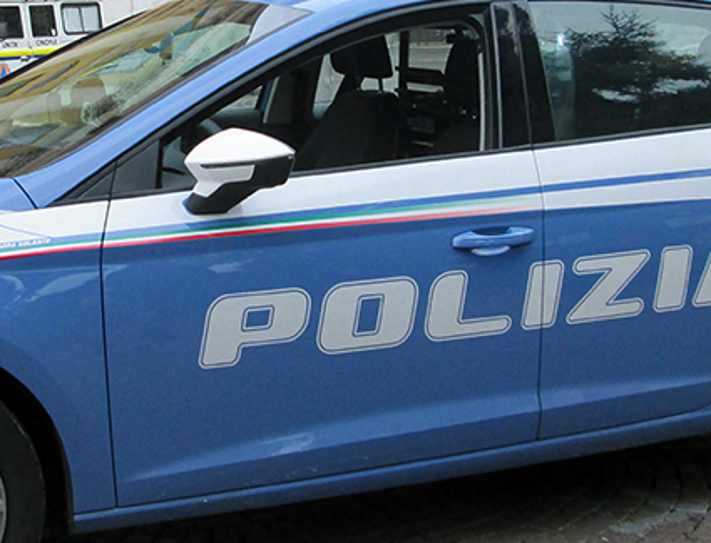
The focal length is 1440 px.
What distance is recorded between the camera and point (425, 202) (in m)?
3.87

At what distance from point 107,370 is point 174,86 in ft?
2.63

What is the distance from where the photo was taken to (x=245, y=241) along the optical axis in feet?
11.9

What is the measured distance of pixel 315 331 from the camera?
372 centimetres

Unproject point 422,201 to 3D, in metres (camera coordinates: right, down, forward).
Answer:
(0.18, -0.19, 3.87)

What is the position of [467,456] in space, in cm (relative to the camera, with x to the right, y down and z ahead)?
(30, 51, 403)

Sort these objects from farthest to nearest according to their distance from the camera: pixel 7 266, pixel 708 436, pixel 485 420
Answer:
pixel 708 436 > pixel 485 420 > pixel 7 266

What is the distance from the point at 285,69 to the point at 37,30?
1600 cm

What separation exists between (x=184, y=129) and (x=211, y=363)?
61cm

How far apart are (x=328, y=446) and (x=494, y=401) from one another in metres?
0.51

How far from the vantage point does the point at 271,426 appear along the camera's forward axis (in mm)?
3724

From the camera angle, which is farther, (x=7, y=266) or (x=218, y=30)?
(x=218, y=30)

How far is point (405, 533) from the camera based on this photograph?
429cm

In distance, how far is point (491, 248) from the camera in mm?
3933

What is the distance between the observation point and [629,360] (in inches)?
166

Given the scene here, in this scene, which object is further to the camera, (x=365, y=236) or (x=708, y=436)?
(x=708, y=436)

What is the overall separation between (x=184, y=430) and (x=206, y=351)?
21 cm

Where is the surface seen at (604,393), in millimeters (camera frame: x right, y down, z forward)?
(700, 342, 4188)

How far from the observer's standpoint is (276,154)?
137 inches

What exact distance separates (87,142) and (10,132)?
1.74ft

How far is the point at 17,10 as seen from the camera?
62.5 ft

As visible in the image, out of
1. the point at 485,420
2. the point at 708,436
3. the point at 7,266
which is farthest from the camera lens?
the point at 708,436
